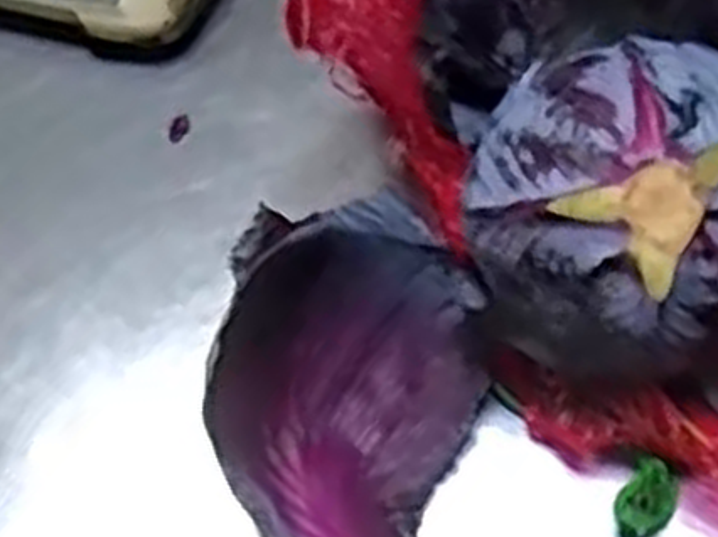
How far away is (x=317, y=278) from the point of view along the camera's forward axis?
54.1cm

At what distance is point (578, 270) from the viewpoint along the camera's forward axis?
477mm

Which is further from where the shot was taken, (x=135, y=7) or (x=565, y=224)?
(x=135, y=7)

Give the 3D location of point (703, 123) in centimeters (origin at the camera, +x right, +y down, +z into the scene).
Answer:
(12.1, -5.1, 46.6)

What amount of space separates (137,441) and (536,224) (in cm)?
20.0

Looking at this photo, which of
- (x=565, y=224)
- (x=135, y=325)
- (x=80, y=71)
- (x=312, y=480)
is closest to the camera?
(x=565, y=224)

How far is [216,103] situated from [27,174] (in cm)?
9.4

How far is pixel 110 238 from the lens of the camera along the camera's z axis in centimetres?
61.2

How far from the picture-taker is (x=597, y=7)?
547 millimetres

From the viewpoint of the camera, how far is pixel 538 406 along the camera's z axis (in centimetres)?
54.7

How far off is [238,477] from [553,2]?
227 mm

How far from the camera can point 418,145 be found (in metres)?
0.55

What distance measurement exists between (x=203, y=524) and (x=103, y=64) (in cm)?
23.5

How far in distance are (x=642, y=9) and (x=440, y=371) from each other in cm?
17.0

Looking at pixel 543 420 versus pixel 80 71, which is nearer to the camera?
pixel 543 420

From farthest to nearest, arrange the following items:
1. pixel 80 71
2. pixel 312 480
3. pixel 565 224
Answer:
pixel 80 71, pixel 312 480, pixel 565 224

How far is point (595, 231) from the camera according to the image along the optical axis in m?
0.47

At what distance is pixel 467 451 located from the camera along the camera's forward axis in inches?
22.03

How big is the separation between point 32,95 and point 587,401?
309 millimetres

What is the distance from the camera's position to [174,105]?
64.9 cm

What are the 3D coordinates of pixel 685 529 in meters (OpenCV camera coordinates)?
(0.135, 0.108, 0.555)

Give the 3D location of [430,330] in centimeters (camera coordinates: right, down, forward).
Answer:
(3.0, 2.6, 55.8)

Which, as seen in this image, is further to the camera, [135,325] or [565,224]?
[135,325]
